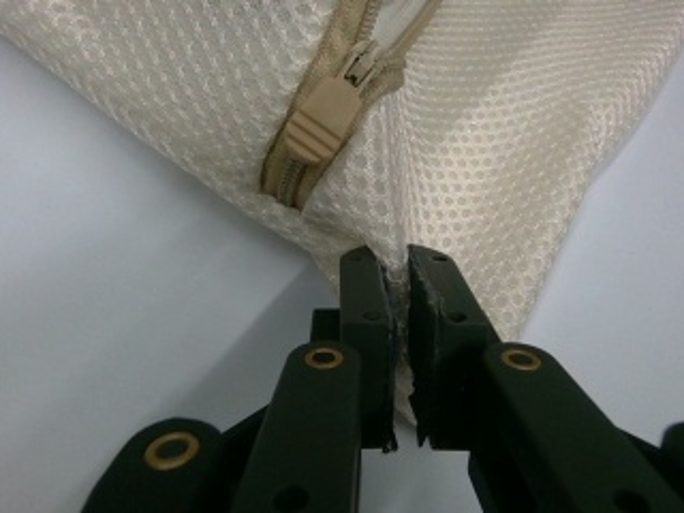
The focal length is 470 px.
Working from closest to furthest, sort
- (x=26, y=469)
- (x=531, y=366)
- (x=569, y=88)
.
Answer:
(x=531, y=366), (x=26, y=469), (x=569, y=88)

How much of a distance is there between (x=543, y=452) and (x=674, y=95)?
18.0 centimetres

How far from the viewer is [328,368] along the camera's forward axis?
0.068 metres

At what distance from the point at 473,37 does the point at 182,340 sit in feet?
0.491

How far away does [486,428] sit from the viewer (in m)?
0.068

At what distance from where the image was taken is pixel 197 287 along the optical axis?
12.7 centimetres

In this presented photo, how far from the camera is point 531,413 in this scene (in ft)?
0.189

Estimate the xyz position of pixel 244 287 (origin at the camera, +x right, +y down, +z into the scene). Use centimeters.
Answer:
(-2.7, 0.9, 12.8)

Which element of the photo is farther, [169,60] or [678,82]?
[678,82]

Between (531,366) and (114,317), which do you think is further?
(114,317)

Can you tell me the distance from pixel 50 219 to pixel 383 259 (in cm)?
9.5

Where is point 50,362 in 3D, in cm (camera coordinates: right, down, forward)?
(-7.2, 2.6, 11.6)

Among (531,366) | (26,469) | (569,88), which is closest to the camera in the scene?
(531,366)

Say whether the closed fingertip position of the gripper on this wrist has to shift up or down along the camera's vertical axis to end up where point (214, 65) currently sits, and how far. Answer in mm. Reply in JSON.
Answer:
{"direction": "up", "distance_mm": 53}

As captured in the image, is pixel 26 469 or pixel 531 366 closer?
pixel 531 366

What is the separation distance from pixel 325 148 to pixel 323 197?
0.035 feet

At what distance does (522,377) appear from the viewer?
2.55 inches

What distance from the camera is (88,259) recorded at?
4.96 inches

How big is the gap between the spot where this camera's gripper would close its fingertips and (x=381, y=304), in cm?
3.3

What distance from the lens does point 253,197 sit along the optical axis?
10.7 cm

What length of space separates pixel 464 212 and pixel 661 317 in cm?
6.8

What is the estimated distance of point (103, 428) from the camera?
0.112 metres

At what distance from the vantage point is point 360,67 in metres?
0.088

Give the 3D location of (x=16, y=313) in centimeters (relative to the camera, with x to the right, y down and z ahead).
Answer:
(-8.3, 1.4, 11.9)

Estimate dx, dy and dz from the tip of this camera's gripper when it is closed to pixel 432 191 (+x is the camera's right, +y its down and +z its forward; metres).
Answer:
(0.013, -0.026, 0.017)

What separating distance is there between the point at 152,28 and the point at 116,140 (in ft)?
0.127

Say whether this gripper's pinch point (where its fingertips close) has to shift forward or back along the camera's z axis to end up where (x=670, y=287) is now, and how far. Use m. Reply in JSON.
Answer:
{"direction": "forward", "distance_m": 0.026}
